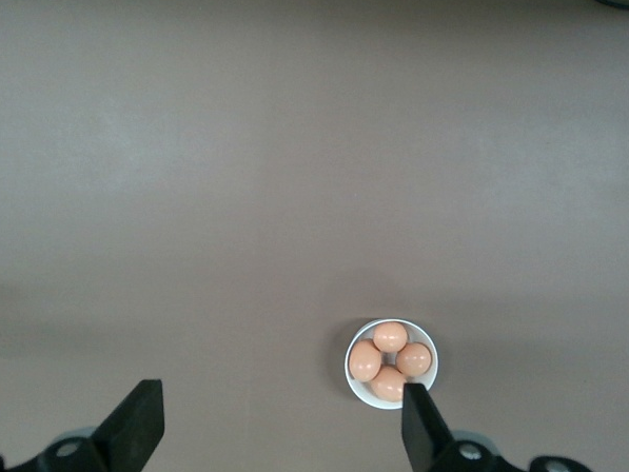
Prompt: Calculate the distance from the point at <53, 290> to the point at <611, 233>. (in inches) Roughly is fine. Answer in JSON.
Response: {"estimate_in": 30}

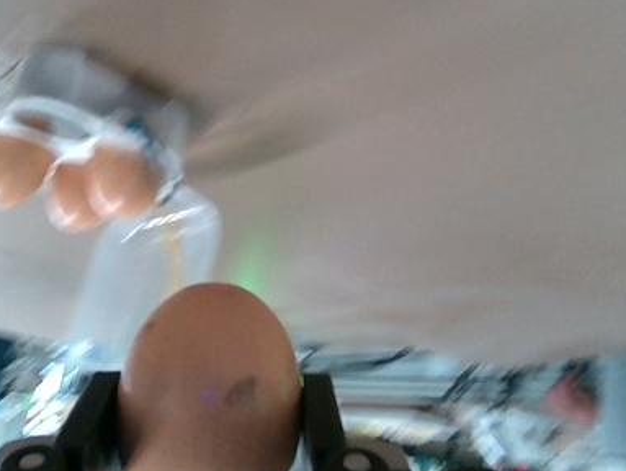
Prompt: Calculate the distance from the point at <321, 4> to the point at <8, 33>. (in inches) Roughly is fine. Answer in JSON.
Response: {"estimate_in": 6}

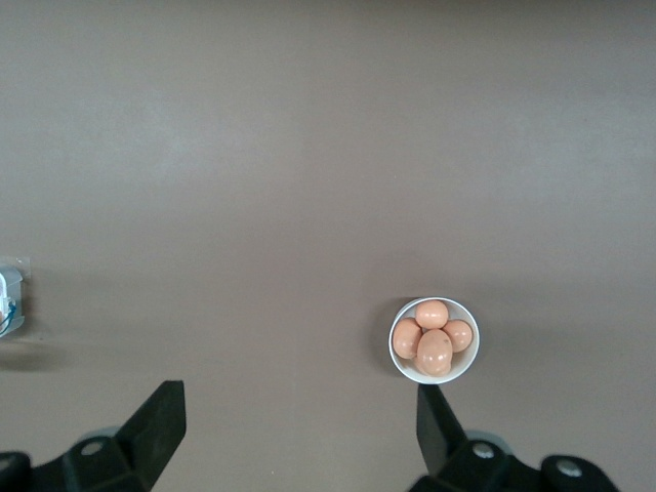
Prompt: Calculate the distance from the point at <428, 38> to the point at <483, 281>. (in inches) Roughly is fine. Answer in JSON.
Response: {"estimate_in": 13}

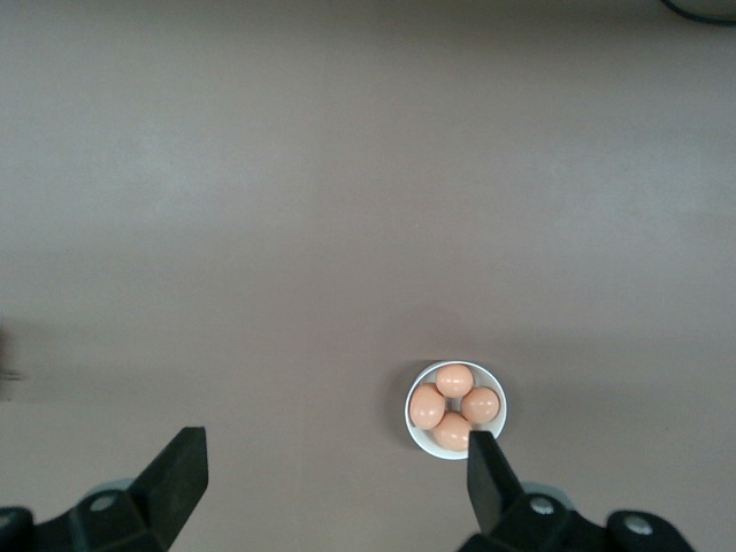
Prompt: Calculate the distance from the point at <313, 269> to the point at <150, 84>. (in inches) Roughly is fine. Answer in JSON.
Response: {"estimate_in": 11}

